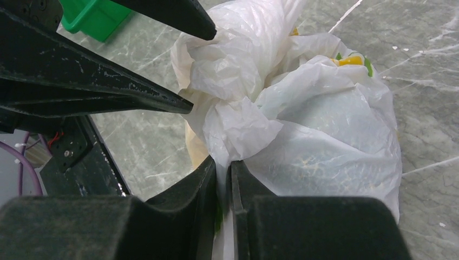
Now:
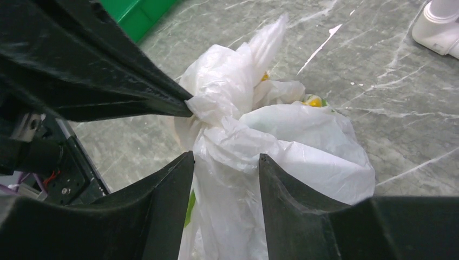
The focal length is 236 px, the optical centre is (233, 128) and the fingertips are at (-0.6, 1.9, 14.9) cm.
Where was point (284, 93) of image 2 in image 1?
[308, 50]
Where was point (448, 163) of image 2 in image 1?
out of view
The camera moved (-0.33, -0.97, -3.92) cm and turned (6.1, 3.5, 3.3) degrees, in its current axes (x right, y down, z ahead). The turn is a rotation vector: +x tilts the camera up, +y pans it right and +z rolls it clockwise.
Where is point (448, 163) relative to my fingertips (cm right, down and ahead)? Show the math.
Match in image 1: out of view, so can't triangulate
Depth by eye ≈ 25.1 cm
Right of the camera ≈ 23.2 cm
Down from the camera ≈ 3.8 cm
From the fingertips = (right, down, depth) − fingertips = (23.2, 3.8, 25.1) − (-0.6, 1.9, 14.9) = (23.8, 1.9, 10.2) cm
Between the fingers? no
